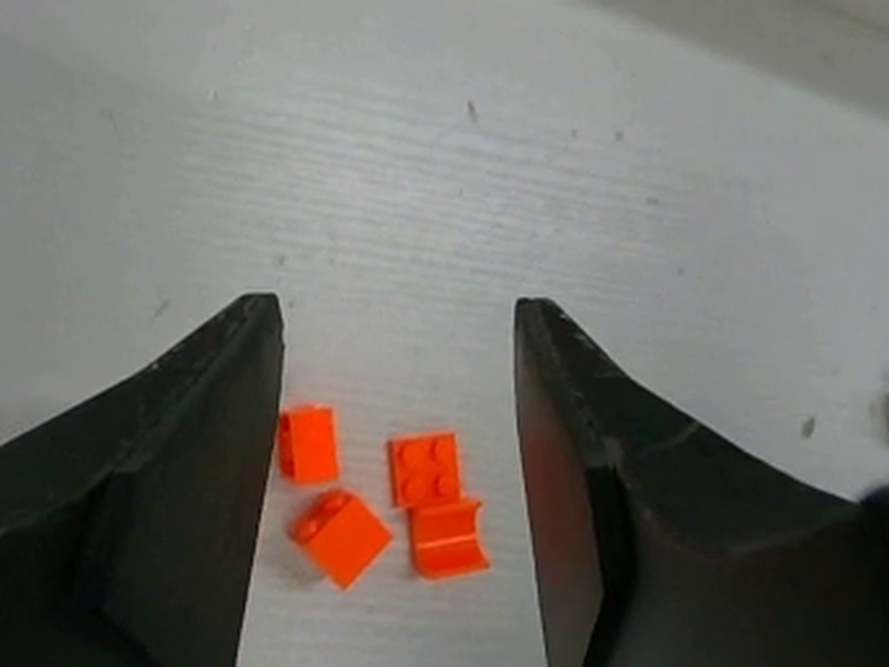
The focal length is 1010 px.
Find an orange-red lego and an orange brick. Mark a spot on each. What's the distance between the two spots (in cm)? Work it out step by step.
Orange-red lego: pixel (345, 536), depth ≈ 21.7 cm
Orange brick: pixel (425, 464), depth ≈ 23.9 cm
Difference in the image plane ≈ 2.0 cm
Depth difference = 23.9 − 21.7 = 2.2 cm
Distance = √(difference in the image plane² + depth difference²) = √(2.0² + 2.2²) = 3.0 cm
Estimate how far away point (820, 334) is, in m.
0.292
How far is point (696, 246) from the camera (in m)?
0.281
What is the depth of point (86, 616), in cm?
6.7
